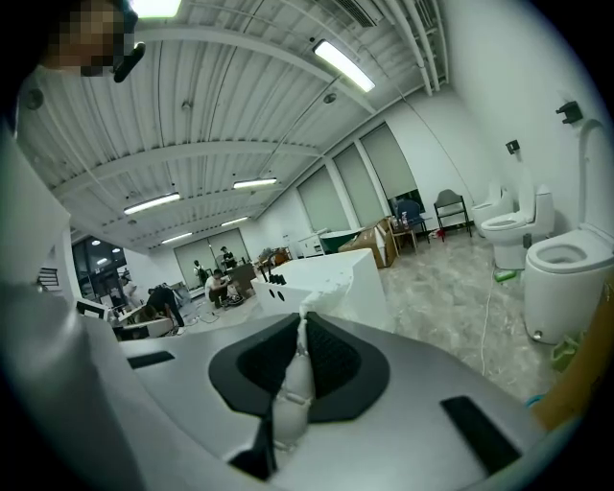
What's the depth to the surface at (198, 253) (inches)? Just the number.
184.9
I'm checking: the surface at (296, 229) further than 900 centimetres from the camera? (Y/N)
N
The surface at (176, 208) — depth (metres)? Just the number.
2.946
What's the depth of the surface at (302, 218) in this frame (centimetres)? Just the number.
503.2
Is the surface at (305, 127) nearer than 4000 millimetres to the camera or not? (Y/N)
Y
